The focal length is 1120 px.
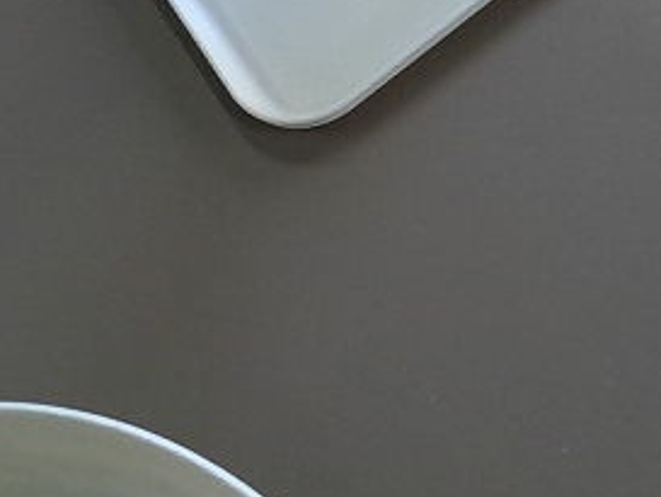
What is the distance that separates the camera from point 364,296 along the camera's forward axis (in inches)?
15.77

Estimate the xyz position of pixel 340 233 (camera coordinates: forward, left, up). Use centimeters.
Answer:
(41.1, -0.4, 0.5)

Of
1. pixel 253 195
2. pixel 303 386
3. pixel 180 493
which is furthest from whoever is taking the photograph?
pixel 253 195

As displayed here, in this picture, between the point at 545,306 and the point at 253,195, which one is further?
the point at 253,195

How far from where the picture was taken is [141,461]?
22.4 cm

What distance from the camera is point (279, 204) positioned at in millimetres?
422

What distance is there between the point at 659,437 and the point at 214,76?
0.218m

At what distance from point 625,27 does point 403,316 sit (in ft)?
0.414

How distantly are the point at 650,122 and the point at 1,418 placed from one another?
9.82 inches

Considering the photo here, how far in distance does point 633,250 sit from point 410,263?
76 millimetres

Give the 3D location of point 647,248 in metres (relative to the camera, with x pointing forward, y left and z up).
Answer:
(0.374, -0.105, 0.000)

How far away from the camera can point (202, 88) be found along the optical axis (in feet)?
1.466

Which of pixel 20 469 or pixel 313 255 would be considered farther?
pixel 313 255

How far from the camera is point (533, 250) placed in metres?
0.386

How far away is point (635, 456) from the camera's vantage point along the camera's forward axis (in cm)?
35.5

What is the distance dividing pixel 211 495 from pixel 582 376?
182 mm

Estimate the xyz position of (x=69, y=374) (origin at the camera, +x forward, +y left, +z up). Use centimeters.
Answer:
(43.0, 10.1, -4.9)

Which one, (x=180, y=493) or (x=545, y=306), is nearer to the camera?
(x=180, y=493)

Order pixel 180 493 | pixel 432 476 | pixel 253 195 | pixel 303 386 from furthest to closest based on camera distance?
1. pixel 253 195
2. pixel 303 386
3. pixel 432 476
4. pixel 180 493

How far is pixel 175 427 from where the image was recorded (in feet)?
1.342

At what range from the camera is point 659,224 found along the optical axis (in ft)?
1.231

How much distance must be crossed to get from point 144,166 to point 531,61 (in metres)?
0.153

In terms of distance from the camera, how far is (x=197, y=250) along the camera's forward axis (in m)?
0.427
